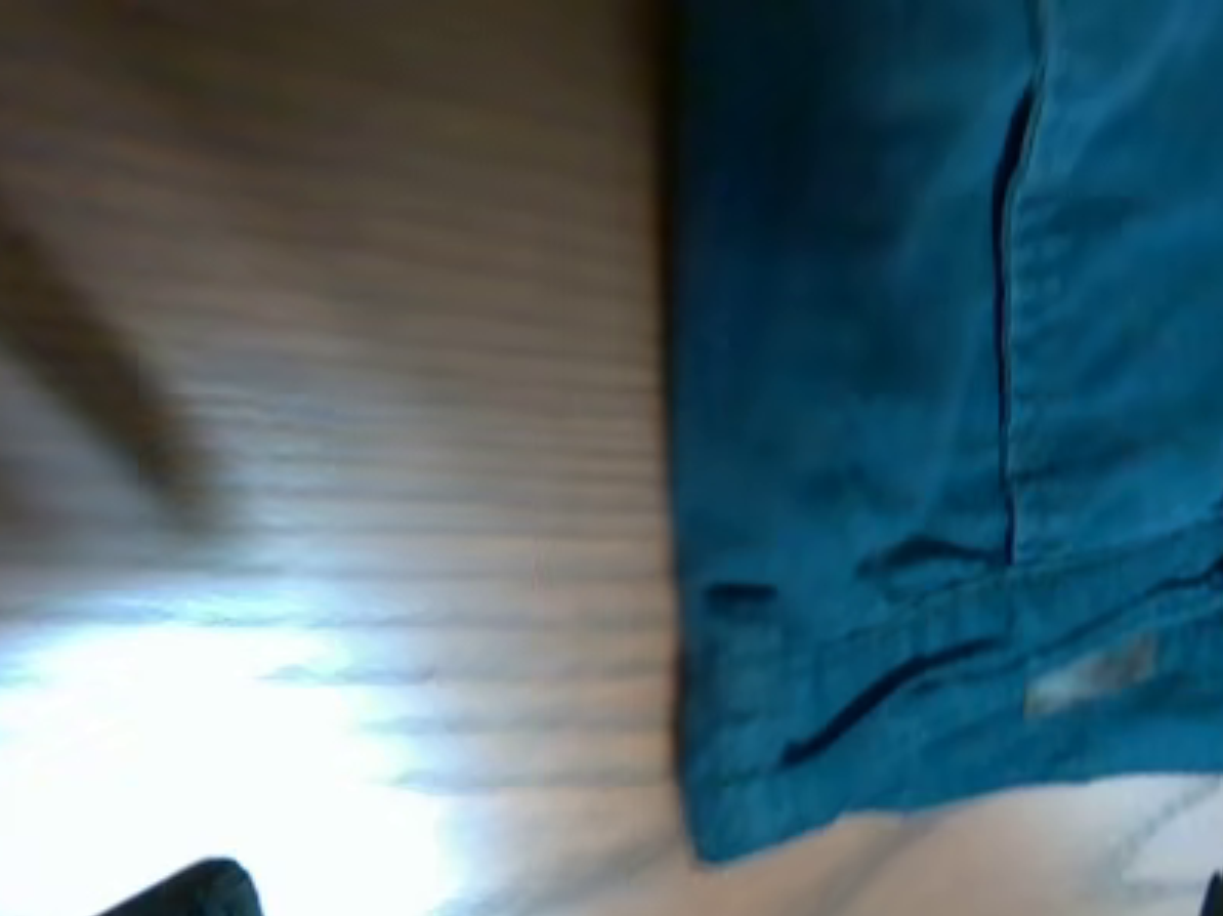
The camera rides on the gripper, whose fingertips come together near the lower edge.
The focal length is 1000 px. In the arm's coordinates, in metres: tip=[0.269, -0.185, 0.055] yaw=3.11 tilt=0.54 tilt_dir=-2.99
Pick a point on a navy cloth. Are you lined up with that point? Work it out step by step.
Navy cloth: at (1196, 290)
Going straight down, the gripper lands at: (504, 646)
Gap right in the image ≈ 0.130 m
Gap up in the image ≈ 0.048 m
Image right, in the arm's axes = (cos(yaw), sin(yaw)) = (cos(3.11), sin(3.11)) = (-1.000, 0.032)
Image up, in the arm's axes = (-sin(yaw), cos(yaw)) = (-0.032, -1.000)
Move = gap right · image right + gap up · image up = 0.130 · (-1.000, 0.032) + 0.048 · (-0.032, -1.000) = (-0.132, -0.044) m
Goal = tip + move = (0.269, -0.185) + (-0.132, -0.044) = (0.137, -0.229) m
Length of the move = √((-0.132)² + (-0.044)²) = 0.139 m
Lined up (within 0.02 m)? 0.139 ≥ 0.02, so no
